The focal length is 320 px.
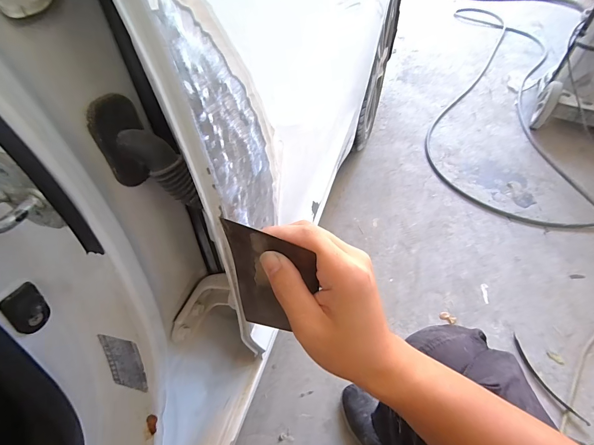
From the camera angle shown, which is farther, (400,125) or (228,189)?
(400,125)

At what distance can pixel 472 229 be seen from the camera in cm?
109.6

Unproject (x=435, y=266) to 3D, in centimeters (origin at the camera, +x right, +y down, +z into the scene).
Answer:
(43.2, 13.7, 100.6)

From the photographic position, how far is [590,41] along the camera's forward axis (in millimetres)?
1301

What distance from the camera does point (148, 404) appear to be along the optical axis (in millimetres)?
353

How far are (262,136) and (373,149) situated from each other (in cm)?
119.0

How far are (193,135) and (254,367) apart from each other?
1.598ft

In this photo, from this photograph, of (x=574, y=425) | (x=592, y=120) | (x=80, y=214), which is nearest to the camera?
(x=80, y=214)

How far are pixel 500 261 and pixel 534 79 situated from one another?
48.62 inches

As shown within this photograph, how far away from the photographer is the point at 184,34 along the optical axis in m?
0.161

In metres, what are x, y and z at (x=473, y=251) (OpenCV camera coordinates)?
(0.567, 0.092, 1.035)

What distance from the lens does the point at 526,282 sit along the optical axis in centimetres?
97.8

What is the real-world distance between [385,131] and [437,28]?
1258mm

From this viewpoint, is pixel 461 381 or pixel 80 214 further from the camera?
pixel 461 381

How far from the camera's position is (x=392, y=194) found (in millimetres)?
1208

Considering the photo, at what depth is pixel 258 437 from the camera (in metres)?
0.722

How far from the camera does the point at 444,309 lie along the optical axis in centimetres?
91.7

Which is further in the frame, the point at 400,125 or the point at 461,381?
the point at 400,125

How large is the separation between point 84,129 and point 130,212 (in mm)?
69

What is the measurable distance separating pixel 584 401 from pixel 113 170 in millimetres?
1085

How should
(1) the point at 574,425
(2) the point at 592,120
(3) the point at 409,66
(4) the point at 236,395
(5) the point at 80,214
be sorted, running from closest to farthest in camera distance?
(5) the point at 80,214, (4) the point at 236,395, (1) the point at 574,425, (2) the point at 592,120, (3) the point at 409,66

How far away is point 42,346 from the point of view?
10.69 inches

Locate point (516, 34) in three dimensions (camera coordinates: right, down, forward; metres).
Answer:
(1.396, -1.194, 2.050)
